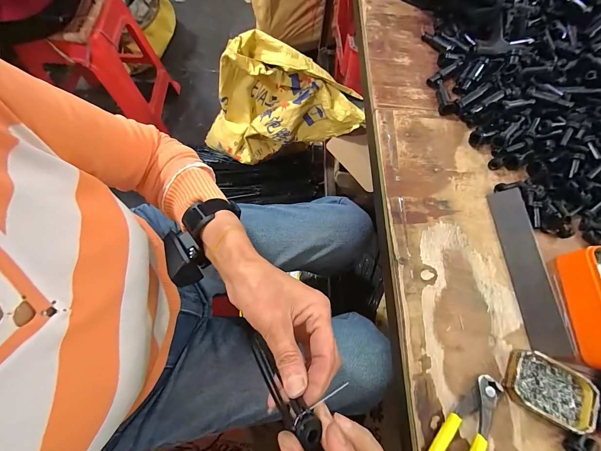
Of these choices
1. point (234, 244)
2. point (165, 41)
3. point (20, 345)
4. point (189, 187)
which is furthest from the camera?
point (165, 41)

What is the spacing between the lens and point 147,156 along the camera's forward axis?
338 mm

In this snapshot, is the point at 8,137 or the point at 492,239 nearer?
the point at 8,137

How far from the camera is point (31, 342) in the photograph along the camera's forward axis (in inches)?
7.39

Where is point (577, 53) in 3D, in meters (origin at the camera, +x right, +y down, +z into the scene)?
(0.491, -0.304, 0.502)

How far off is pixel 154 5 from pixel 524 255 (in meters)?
1.69

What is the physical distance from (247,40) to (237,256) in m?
0.81

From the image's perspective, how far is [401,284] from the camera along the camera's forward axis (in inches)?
14.60

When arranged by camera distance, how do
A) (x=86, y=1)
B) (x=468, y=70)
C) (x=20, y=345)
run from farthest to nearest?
(x=86, y=1) → (x=468, y=70) → (x=20, y=345)

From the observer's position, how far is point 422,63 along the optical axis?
0.52 meters

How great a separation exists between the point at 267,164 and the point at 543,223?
0.94 meters

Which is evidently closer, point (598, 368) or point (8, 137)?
point (8, 137)

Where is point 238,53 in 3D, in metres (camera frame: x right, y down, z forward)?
(-0.178, -0.500, 0.822)

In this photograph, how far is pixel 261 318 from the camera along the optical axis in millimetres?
224

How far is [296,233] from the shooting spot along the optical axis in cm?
48.3

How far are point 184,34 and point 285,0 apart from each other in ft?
2.40

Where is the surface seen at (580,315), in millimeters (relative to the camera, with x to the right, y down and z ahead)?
(359, 115, 363)

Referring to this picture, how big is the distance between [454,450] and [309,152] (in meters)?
1.20

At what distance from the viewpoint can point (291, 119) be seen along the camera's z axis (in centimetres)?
95.0

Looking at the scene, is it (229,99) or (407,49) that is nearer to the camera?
(407,49)

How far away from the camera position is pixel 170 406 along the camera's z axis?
1.352 ft

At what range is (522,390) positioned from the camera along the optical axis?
1.046 ft

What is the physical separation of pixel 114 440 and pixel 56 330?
1.064ft
